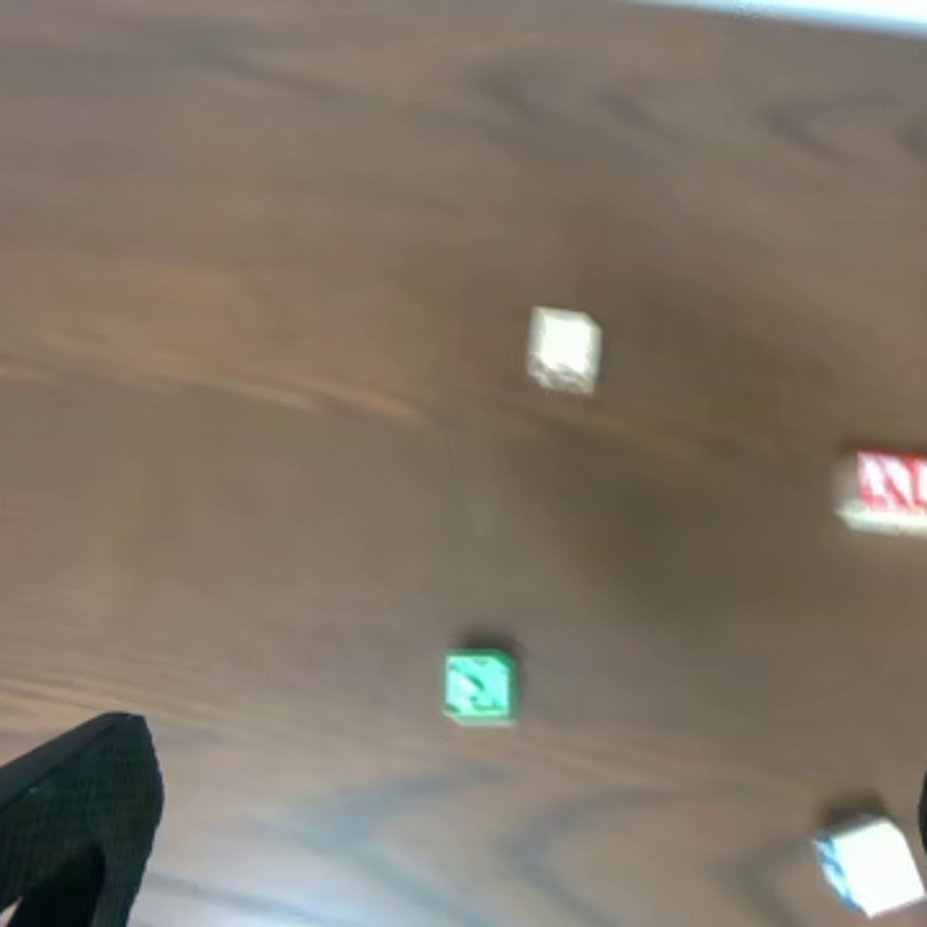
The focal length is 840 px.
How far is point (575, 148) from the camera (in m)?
0.551
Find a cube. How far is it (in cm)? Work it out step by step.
Pixel: (480, 691)
Edges: (480, 650), (480, 724)
Span in the image = 724 - 650 = 74 px
Actual span: about 3.5 cm
Depth = focal length * actual span / span in the image = 840 * 3.5 / 74 = 39.7 cm
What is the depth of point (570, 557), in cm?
45.7
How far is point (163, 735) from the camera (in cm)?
41.5
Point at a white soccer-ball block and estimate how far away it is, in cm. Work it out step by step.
Pixel: (869, 863)
Edges: (829, 883), (909, 852)
Span in the image = sqrt((909 - 829)^2 + (883 - 852)^2) = 86 px
Actual span: about 3.9 cm
Depth = focal length * actual span / span in the image = 840 * 3.9 / 86 = 38.1 cm
